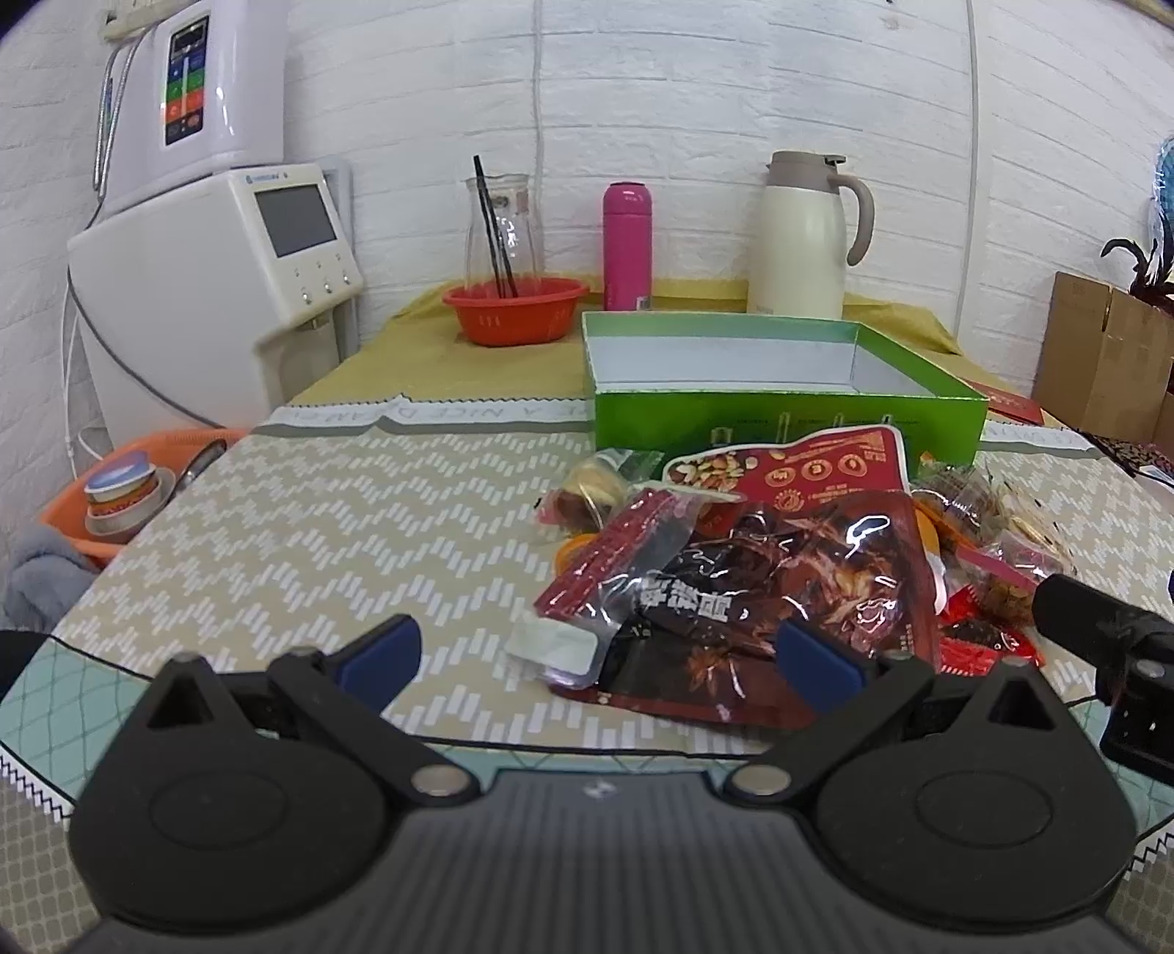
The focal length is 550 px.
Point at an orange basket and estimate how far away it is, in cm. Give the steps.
Position in the image: (540, 316)
Endpoints: (458, 317), (575, 307)
Size in the image = sqrt((575 - 458)**2 + (317 - 307)**2) = 117 px
Physical size ~ 14.2 cm
Depth = focal length * physical size / size in the image = 550 * 14.2 / 117 = 66.8 cm
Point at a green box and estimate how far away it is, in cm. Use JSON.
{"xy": [850, 376], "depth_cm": 51.5}
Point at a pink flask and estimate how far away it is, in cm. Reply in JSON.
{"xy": [625, 200], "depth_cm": 61.4}
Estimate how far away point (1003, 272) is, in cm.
67.6
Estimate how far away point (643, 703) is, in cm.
19.4
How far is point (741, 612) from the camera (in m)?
0.200
